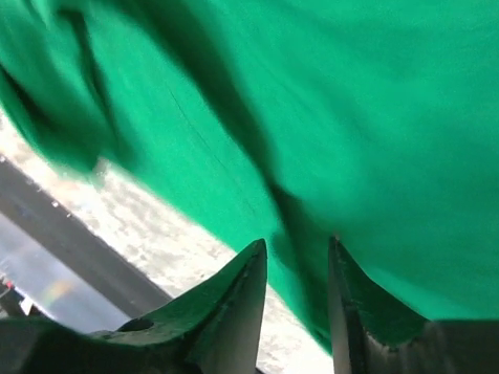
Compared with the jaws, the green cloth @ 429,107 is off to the right.
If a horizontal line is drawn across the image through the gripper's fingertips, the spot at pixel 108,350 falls below it.
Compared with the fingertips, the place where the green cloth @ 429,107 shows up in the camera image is higher.
